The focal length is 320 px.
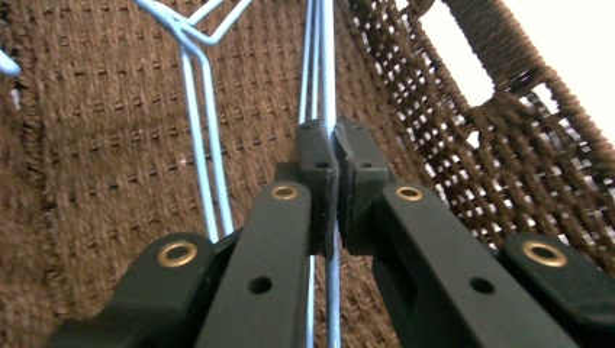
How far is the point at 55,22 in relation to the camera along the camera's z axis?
0.200 meters

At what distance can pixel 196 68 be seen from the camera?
0.728 feet

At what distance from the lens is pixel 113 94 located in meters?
0.197

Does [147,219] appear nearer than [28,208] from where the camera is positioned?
No

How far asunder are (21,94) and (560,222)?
0.317 m

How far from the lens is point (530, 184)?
188mm

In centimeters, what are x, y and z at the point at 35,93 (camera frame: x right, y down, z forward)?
(-15.9, -4.7, 18.3)

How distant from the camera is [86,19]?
207 millimetres

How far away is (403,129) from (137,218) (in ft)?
0.671

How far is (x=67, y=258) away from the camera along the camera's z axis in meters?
0.162

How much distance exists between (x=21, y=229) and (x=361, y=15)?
27.2cm

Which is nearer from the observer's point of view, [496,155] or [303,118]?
[496,155]

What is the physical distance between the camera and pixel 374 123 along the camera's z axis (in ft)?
0.840

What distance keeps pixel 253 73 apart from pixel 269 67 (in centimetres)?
1.4

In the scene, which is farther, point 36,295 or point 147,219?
point 147,219

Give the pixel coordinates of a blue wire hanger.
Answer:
[328, 65]

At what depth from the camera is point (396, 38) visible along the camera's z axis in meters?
0.240

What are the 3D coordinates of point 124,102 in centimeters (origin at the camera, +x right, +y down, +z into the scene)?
(-11.6, -4.5, 19.8)
